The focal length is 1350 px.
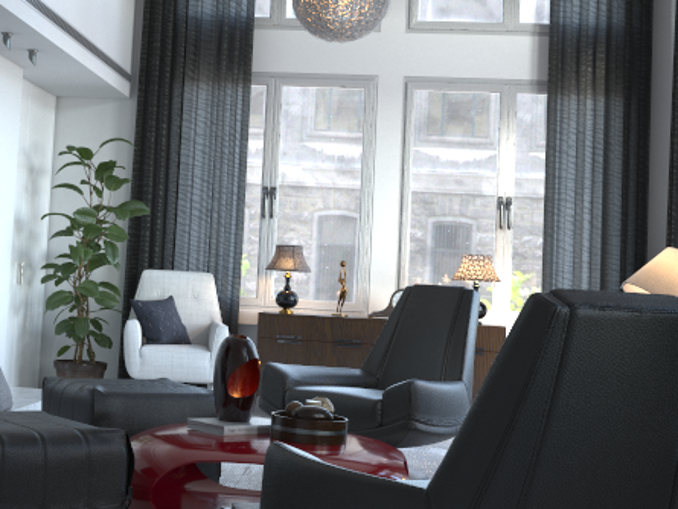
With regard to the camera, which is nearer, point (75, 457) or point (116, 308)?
point (75, 457)

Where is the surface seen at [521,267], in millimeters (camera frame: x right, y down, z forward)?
(1083, 70, 8320)

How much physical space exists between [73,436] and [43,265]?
4536mm

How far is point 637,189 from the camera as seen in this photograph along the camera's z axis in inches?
323

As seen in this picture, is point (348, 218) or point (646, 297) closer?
point (646, 297)

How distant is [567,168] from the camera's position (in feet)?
26.8

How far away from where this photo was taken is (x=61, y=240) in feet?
27.5

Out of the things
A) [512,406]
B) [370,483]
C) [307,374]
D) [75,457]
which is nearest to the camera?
[512,406]

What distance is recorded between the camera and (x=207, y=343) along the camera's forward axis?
26.5ft

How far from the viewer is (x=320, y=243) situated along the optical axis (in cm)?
836

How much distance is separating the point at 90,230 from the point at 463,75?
2.50 meters

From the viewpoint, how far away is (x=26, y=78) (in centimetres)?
763

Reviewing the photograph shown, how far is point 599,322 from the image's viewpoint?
2.51 meters

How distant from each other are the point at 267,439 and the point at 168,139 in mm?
4282

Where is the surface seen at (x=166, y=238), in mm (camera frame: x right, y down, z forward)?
(-1059, -96, 8284)

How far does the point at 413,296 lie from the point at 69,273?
2.42 m

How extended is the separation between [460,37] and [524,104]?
0.56m

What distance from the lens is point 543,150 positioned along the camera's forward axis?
833 centimetres

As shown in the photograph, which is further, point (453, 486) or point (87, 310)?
point (87, 310)

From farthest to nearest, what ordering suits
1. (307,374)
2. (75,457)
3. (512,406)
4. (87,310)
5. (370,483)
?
(87,310)
(307,374)
(75,457)
(370,483)
(512,406)

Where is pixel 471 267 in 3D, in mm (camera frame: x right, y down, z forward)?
(745, 68, 7867)

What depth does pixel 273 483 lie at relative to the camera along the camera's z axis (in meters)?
2.97

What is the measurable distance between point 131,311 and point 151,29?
1.77 m
